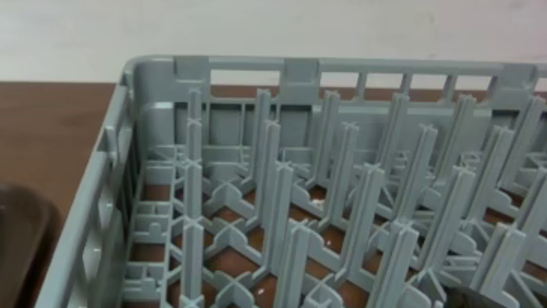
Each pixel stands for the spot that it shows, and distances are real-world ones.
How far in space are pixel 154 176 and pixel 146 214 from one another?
5.7 centimetres

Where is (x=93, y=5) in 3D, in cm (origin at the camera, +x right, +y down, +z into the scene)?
(-20.8, -17.3, 54.0)

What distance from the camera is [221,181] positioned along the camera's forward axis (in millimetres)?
407

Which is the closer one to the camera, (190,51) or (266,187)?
(266,187)

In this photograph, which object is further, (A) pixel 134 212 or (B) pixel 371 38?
(B) pixel 371 38

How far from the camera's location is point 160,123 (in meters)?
0.428

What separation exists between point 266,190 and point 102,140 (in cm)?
13.8

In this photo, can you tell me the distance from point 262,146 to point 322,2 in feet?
0.824

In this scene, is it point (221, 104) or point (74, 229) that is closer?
point (74, 229)

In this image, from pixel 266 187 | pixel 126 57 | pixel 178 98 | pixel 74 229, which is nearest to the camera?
pixel 74 229

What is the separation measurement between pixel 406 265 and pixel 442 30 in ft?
1.408

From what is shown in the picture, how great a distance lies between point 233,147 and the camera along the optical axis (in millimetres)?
435

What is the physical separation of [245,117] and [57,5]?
0.932 feet

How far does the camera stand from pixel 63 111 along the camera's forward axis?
1.695 feet

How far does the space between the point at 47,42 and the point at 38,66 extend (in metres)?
0.034

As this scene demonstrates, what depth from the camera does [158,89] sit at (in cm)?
41.4

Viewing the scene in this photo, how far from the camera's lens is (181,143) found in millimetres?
436

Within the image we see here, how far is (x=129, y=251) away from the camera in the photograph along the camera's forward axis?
32.2 centimetres

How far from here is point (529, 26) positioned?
2.060 ft

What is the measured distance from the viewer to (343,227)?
382 mm

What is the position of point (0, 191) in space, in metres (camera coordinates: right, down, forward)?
(-0.224, 0.031, 0.371)

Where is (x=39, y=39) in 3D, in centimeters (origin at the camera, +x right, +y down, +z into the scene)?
(-28.1, -13.8, 55.0)

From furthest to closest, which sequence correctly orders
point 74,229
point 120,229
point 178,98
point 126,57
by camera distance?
1. point 126,57
2. point 178,98
3. point 120,229
4. point 74,229
